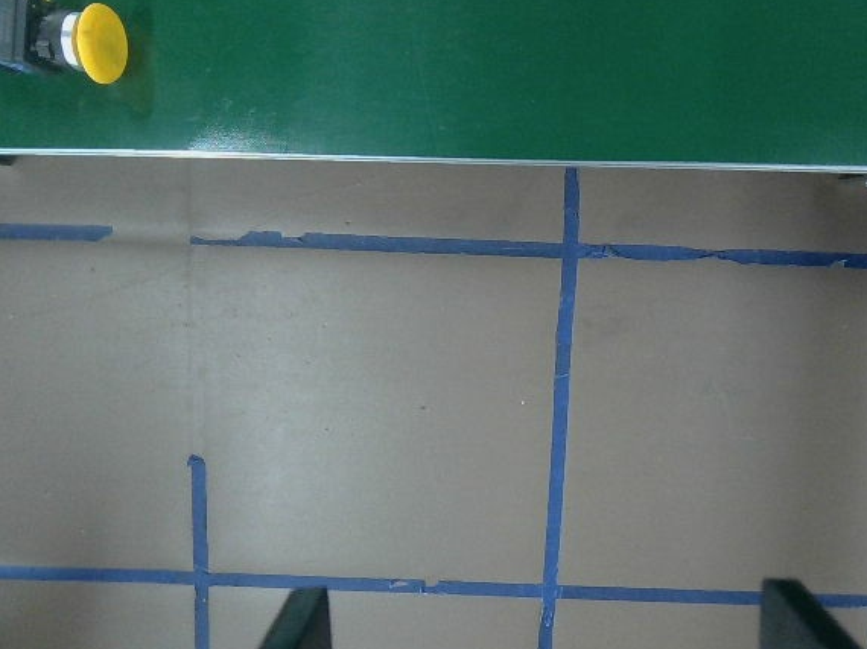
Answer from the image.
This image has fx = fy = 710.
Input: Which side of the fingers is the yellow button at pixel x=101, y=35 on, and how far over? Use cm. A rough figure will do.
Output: Should be 21 cm to the left.
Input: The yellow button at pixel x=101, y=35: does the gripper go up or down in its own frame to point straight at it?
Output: Shift up.
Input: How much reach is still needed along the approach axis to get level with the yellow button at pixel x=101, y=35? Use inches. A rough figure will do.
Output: About 9 in along the axis.
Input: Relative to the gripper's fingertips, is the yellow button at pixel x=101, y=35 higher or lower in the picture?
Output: The yellow button at pixel x=101, y=35 is higher in the picture.
